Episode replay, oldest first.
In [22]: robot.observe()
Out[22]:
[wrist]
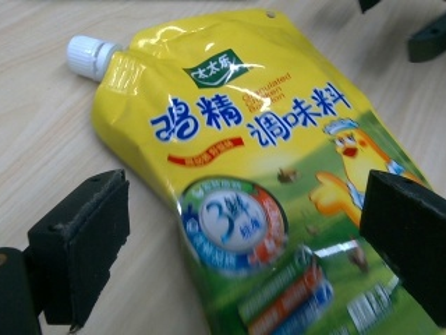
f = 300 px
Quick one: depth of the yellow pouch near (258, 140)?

139 millimetres.

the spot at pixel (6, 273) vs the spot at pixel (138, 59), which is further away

The spot at pixel (138, 59).

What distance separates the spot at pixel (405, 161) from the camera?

142 millimetres.

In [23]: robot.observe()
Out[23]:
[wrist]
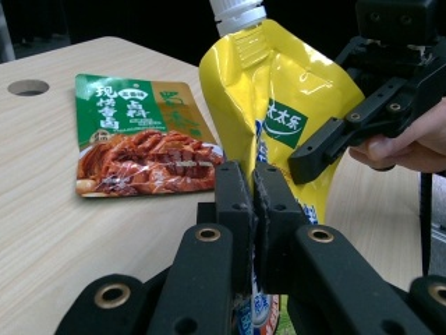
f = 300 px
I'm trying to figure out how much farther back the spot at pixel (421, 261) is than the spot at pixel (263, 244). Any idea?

218 millimetres.

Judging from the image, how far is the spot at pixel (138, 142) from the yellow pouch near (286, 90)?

217 millimetres.

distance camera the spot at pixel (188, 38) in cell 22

171 millimetres.

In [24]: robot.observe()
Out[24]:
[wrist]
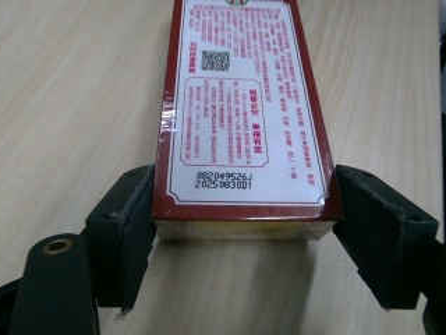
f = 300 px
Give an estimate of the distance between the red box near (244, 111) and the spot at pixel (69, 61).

98 millimetres.

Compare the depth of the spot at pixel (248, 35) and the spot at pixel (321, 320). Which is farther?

The spot at pixel (248, 35).

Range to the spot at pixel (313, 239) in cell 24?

114 millimetres.

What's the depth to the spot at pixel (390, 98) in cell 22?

199 millimetres.

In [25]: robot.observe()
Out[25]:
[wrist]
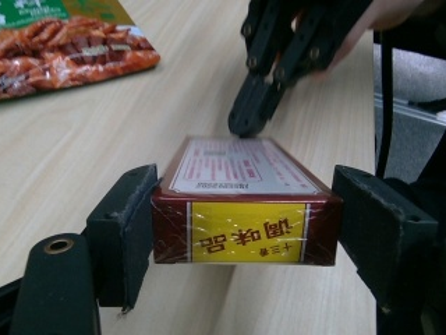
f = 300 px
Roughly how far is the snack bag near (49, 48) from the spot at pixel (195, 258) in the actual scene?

261 millimetres.

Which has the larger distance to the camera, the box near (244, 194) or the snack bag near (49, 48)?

The snack bag.

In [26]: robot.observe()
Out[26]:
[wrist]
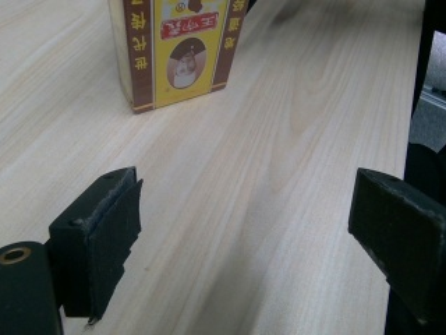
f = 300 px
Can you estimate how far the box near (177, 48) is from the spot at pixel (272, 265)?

112 millimetres.

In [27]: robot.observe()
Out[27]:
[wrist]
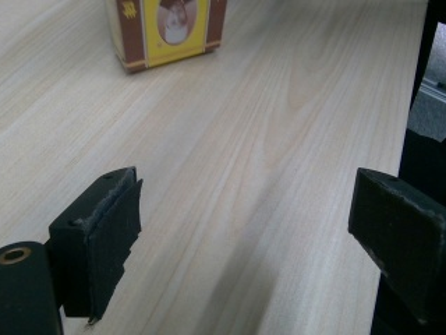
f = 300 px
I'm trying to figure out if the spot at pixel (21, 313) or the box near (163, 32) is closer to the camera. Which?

The spot at pixel (21, 313).

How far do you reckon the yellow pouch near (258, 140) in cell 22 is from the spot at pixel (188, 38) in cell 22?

78 millimetres.

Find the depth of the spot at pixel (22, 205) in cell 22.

124 millimetres.

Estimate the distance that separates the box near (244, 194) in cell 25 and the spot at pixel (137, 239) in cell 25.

31 millimetres.

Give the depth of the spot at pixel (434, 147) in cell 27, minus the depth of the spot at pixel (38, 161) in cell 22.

153 millimetres.

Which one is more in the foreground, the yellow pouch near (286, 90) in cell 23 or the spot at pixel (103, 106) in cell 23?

The yellow pouch near (286, 90) in cell 23.

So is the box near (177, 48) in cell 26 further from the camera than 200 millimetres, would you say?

No.

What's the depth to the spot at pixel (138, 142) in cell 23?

338 millimetres.

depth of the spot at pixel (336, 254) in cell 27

140 millimetres.

